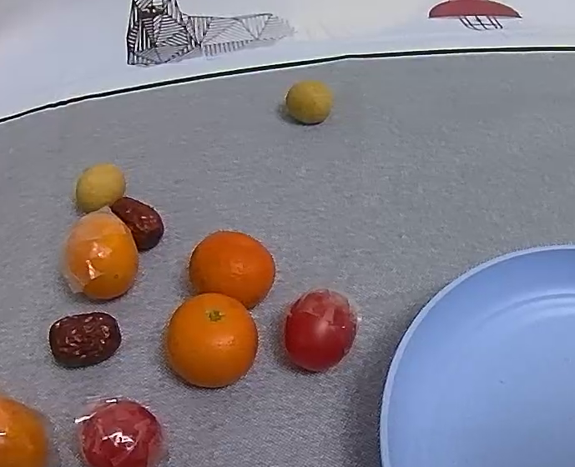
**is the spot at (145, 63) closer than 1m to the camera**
Yes

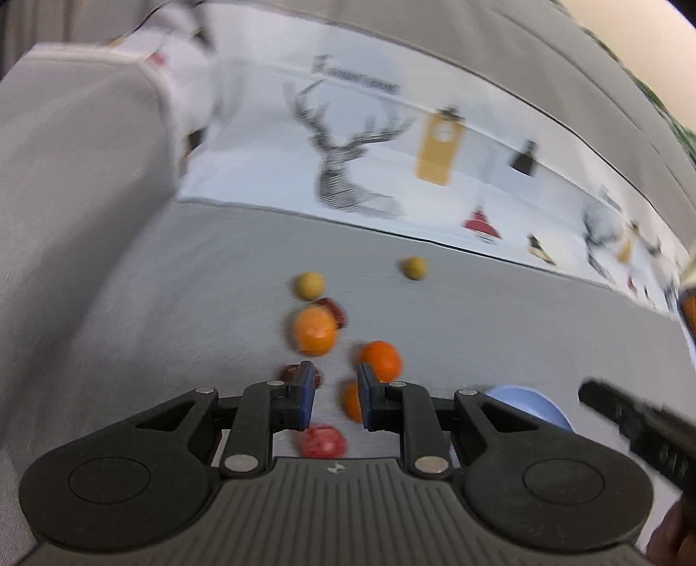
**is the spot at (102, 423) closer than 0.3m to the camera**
Yes

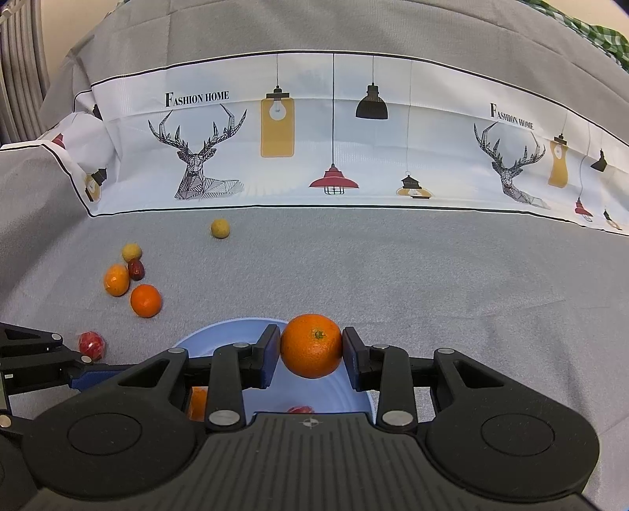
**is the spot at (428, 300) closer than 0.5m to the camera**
Yes

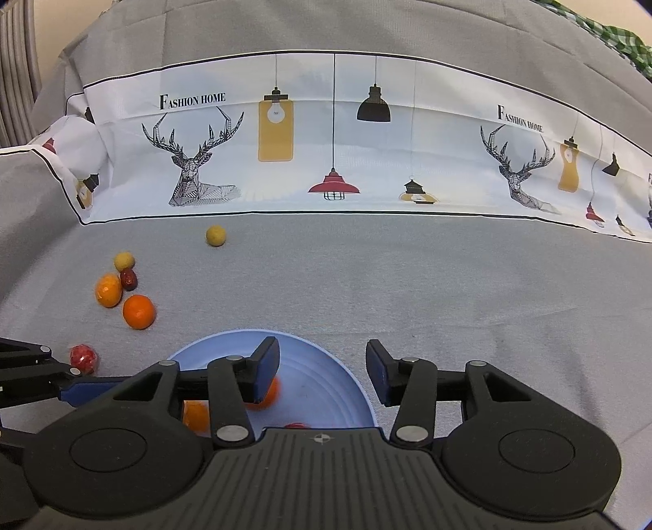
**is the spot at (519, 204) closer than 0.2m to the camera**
No

